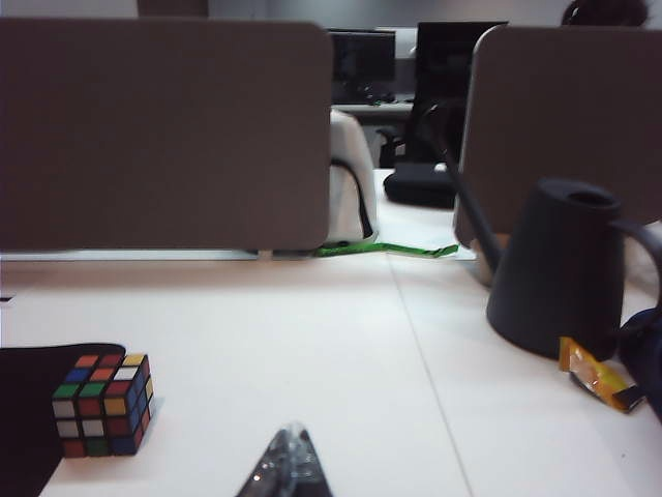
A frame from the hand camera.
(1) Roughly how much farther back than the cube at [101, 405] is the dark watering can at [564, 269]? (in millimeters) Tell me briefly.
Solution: Close to 131 mm.
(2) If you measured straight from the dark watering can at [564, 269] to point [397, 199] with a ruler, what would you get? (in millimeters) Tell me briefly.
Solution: It comes to 614 mm.
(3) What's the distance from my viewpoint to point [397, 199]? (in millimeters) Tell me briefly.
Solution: 1086 mm or so.
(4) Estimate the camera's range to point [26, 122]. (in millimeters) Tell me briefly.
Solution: Estimated at 653 mm.
